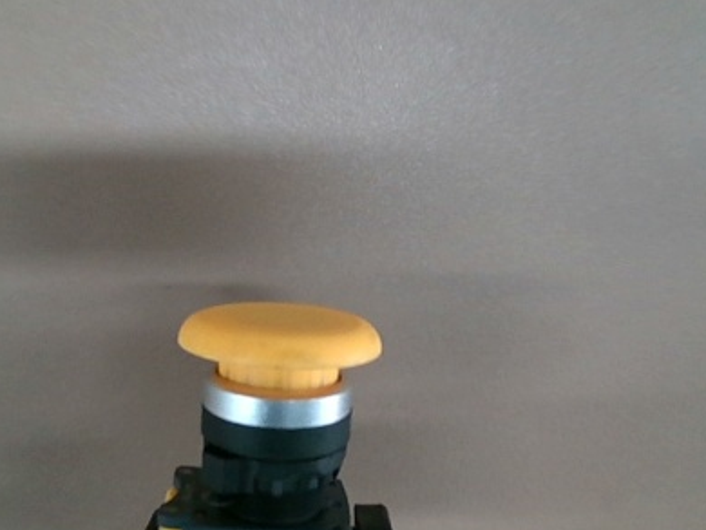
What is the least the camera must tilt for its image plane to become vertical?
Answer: Approximately 76 degrees
